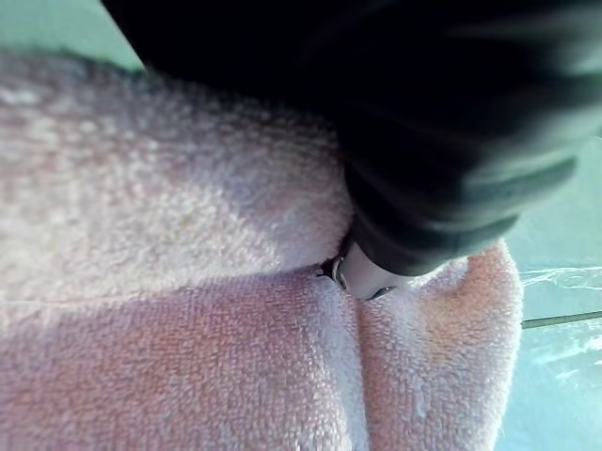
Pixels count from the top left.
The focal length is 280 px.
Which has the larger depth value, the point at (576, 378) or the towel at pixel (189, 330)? point at (576, 378)
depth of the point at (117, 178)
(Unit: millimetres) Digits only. 70
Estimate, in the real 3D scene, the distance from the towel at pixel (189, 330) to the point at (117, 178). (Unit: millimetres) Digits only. 49
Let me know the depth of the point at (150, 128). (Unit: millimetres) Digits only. 69
